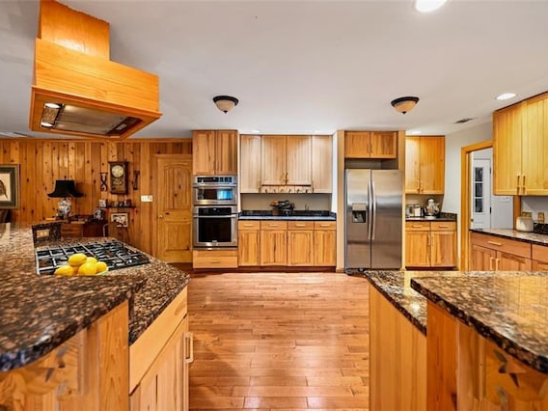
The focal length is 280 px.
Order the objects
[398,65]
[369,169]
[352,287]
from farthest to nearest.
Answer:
[369,169], [352,287], [398,65]

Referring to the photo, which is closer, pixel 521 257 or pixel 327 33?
pixel 327 33

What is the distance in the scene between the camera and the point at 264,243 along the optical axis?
15.1ft

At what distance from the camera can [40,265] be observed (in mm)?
1460

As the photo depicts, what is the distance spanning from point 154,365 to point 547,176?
3.63 m

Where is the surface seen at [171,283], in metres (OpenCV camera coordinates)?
(-0.48, 0.37, 1.33)

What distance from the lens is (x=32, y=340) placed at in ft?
1.54

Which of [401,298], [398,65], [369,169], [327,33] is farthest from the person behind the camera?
[369,169]

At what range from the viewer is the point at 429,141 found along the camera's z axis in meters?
4.89

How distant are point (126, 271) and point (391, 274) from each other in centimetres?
141

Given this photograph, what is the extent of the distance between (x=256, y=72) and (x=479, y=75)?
194 centimetres

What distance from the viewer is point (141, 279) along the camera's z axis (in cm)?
83

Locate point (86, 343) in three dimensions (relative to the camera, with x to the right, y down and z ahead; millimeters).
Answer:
(-423, 312, 639)

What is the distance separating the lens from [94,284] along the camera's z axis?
76 centimetres

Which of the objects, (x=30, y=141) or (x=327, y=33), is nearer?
(x=327, y=33)

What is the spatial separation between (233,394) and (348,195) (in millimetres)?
3242

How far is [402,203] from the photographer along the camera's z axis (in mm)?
4425

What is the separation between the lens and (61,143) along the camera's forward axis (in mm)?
5181

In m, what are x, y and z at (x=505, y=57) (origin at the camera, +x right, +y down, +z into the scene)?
(1.75, -1.12, 2.14)

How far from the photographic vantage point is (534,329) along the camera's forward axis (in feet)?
1.76

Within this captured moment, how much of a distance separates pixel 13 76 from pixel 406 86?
11.7 ft

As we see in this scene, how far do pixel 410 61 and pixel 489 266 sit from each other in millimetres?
2318

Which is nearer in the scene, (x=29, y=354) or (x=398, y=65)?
(x=29, y=354)
